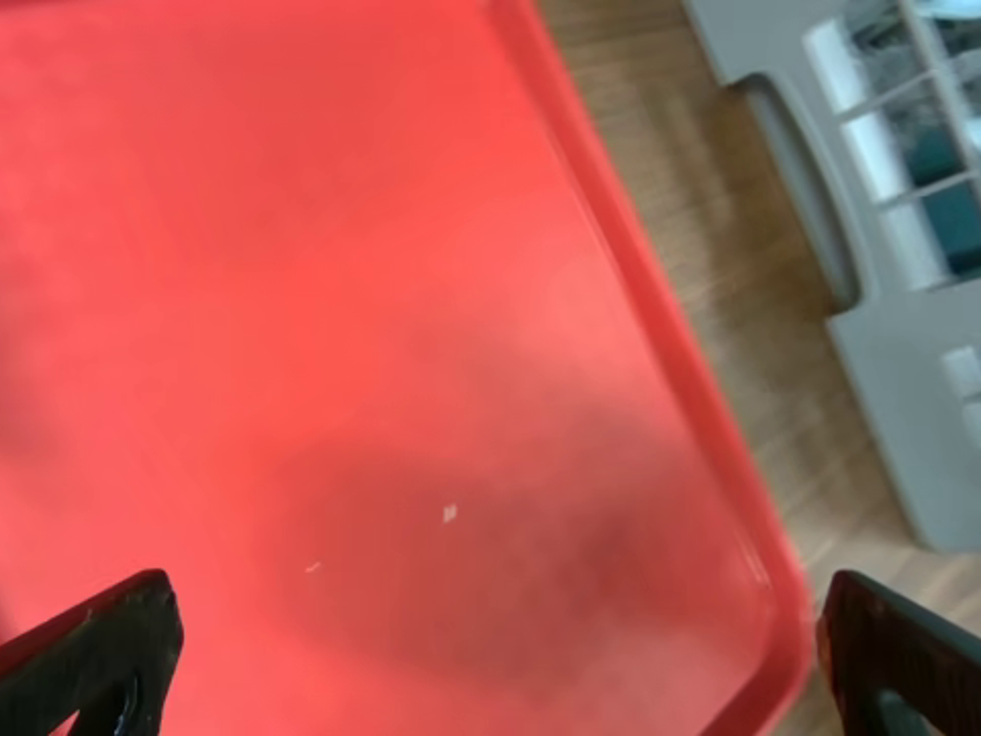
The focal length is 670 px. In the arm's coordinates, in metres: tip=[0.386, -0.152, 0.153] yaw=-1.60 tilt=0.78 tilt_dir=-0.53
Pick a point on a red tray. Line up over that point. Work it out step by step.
Red tray: pixel (274, 356)
Where the gripper would land: (306, 546)
Error right in the picture ≈ -0.016 m
Error up in the picture ≈ 0.069 m
Picture right, in the arm's axes = (cos(yaw), sin(yaw)) = (cos(-1.60), sin(-1.60)) = (-0.029, -1.000)
Picture up, in the arm's axes = (-sin(yaw), cos(yaw)) = (1.000, -0.029)
Move = error right * picture right + error up * picture up = -0.016 * (-0.029, -1.000) + 0.069 * (1.000, -0.029) = (0.069, 0.014) m
Target = tip + move = (0.386, -0.152) + (0.069, 0.014) = (0.455, -0.138) m
Distance to move = sqrt(0.069^2 + 0.014^2) = 0.070 m
Lined up before the move (within 0.02 m)? 0.070 >= 0.02, so no
